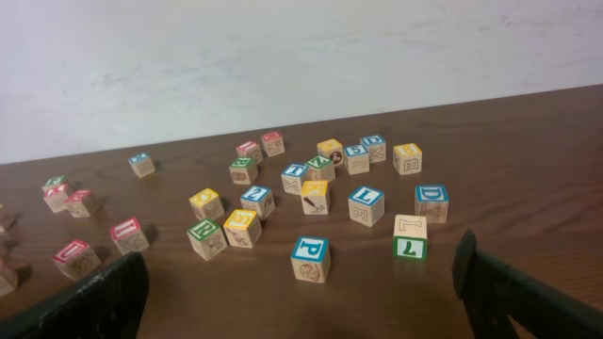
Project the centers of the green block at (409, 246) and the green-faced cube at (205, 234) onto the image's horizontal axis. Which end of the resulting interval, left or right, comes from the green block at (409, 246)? Right
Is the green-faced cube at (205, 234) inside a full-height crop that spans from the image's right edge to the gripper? No
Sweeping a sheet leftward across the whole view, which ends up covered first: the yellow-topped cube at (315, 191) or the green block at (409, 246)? The green block
